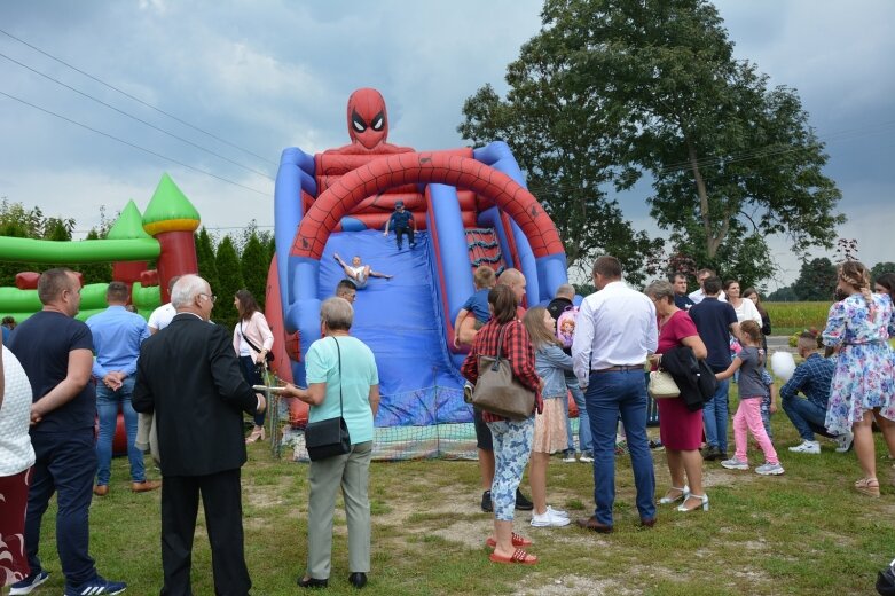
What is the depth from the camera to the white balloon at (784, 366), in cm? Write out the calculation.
Edges: (784, 351), (784, 382)
Physical size parallel to the image plane ≈ 32.9 cm
Size in pixels = 382 − 351 = 31 px
Focal length ≈ 740 px
Depth = focal length × physical size / size in pixels = 740 × 32.9 / 31 = 785.4 cm
